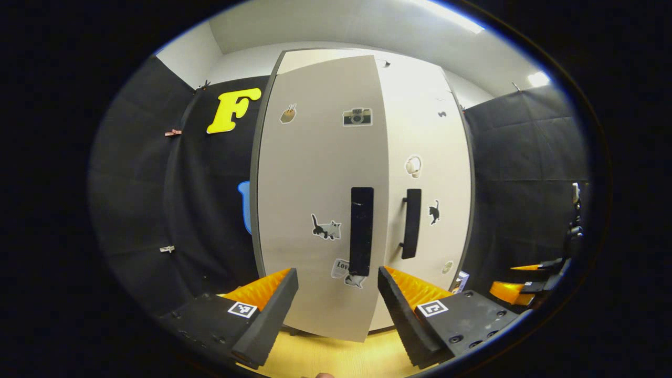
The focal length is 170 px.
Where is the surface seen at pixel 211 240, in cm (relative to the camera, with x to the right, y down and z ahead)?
(-61.4, 28.5, 63.5)

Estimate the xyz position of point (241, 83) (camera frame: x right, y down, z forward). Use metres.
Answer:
(-0.567, -0.734, 0.694)

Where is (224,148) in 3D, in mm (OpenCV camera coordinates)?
(-539, -231, 667)

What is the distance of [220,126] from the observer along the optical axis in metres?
0.663

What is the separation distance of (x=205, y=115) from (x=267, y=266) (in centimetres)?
95.2

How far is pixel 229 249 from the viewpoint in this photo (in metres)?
0.655

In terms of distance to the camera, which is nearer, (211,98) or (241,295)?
(241,295)

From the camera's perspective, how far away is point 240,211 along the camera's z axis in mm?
674

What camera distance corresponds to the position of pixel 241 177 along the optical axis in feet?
2.232

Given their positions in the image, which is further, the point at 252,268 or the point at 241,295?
the point at 252,268

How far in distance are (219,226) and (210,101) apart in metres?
0.824

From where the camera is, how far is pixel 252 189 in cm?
32.8

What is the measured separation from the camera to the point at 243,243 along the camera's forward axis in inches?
26.39

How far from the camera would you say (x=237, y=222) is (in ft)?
2.195

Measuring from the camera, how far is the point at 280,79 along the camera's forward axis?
32.5 centimetres

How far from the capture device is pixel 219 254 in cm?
64.1

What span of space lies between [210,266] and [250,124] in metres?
0.880

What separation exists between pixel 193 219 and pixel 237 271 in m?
0.379

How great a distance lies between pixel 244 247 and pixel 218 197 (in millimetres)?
295

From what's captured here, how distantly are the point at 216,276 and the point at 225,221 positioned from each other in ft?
1.293
